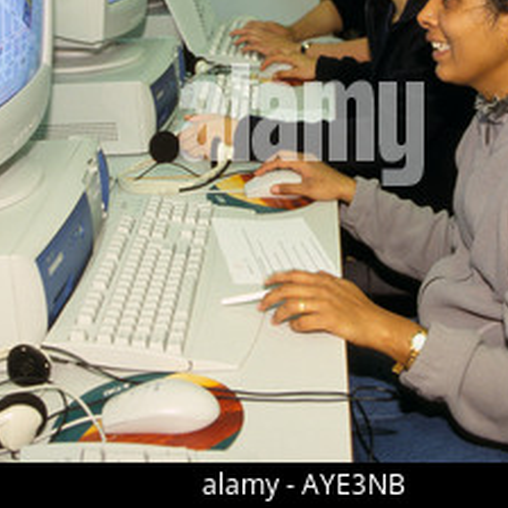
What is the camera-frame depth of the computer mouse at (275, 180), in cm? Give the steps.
Edge pixels: (244, 185), (300, 183)
Physical size across the line of sight ≈ 9.4 cm
Size in pixels = √((300 − 244)² + (185 − 183)²) = 56 px
Focal length ≈ 830 px
Depth = focal length × physical size ÷ size in pixels = 830 × 9.4 ÷ 56 = 139.3 cm
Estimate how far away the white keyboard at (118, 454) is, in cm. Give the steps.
Edge pixels: (19, 452), (195, 452)
Physical size across the line of sight ≈ 16.4 cm
Size in pixels = 195 − 19 = 176 px
Depth = focal length × physical size ÷ size in pixels = 830 × 16.4 ÷ 176 = 77.3 cm
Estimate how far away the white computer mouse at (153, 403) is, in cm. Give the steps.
Edge pixels: (103, 407), (220, 407)
Physical size across the line of sight ≈ 11.8 cm
Size in pixels = 220 − 103 = 117 px
Depth = focal length × physical size ÷ size in pixels = 830 × 11.8 ÷ 117 = 83.7 cm
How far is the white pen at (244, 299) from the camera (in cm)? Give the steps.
Edge pixels: (221, 302), (266, 295)
Physical size across the line of sight ≈ 5.8 cm
Size in pixels = √((266 − 221)² + (302 − 295)²) = 46 px
Depth = focal length × physical size ÷ size in pixels = 830 × 5.8 ÷ 46 = 104.7 cm
